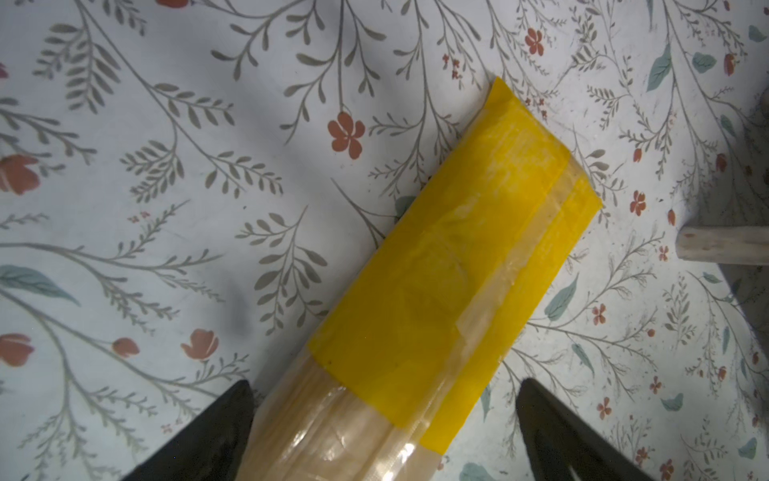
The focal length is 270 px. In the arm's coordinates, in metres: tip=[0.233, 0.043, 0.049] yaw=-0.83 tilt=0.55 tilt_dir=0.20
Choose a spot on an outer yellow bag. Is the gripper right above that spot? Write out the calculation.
Outer yellow bag: at (420, 331)
Where the gripper would land: (374, 381)
Error right in the picture: about 0.020 m
Error up in the picture: about 0.016 m
Picture right, in the arm's axes = (cos(yaw), sin(yaw)) = (cos(-0.83), sin(-0.83)) = (0.675, -0.738)
Picture up, in the arm's axes = (-sin(yaw), cos(yaw)) = (0.738, 0.675)
Move = error right * picture right + error up * picture up = 0.020 * (0.675, -0.738) + 0.016 * (0.738, 0.675) = (0.025, -0.004) m
Goal = tip + move = (0.233, 0.043) + (0.025, -0.004) = (0.258, 0.039) m
Length of the move = sqrt(0.025^2 + (-0.004)^2) = 0.025 m
Lined up (within 0.02 m)? 0.025 >= 0.02, so no
